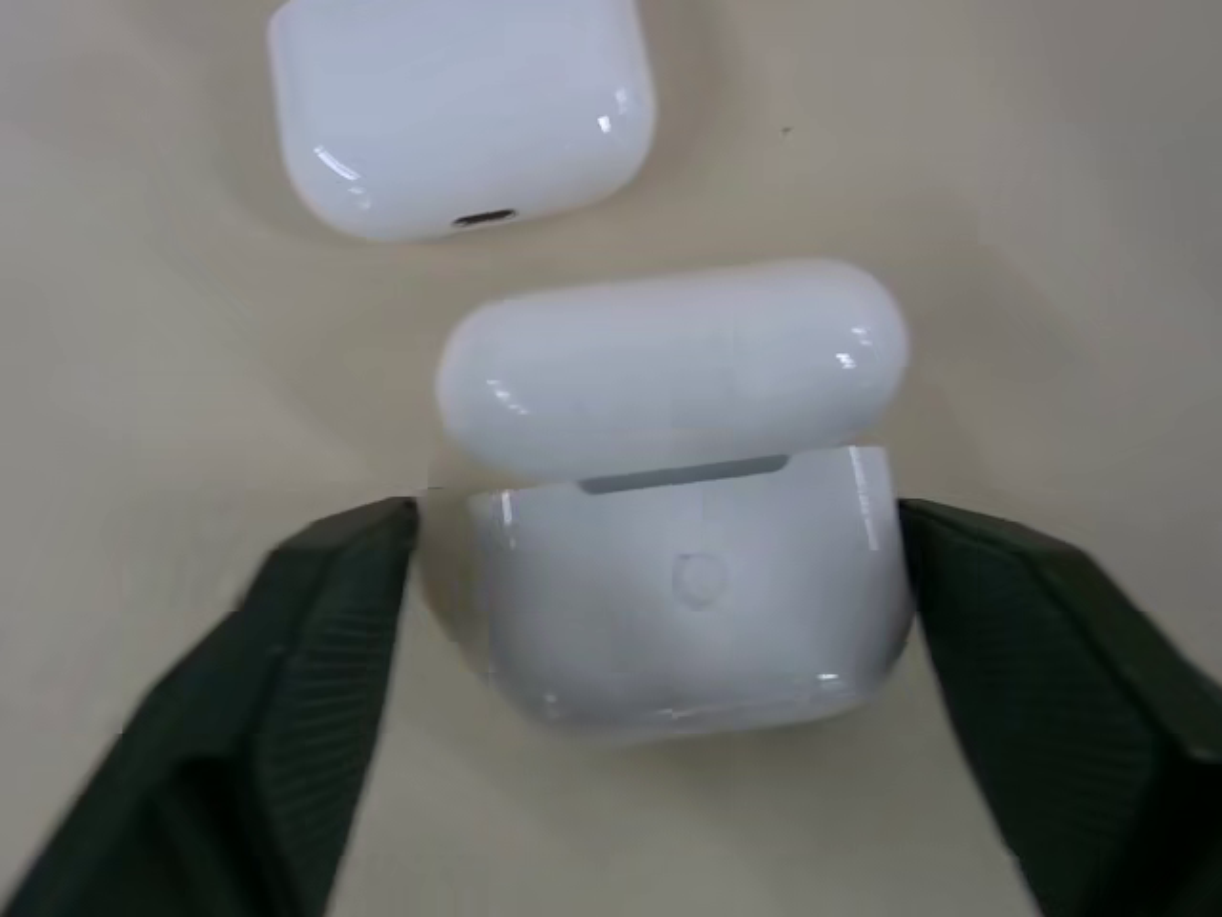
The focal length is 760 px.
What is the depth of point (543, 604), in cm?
8.7
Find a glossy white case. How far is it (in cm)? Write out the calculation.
Position in the image: (434, 115)
Edge pixels: (279, 120), (653, 120)
Size in the image = 653 − 279 = 374 px
True size ≈ 4.8 cm
Depth = focal length × true size / size in the image = 760 × 4.8 / 374 = 9.8 cm
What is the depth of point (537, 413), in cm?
8.1
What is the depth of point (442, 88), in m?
0.092
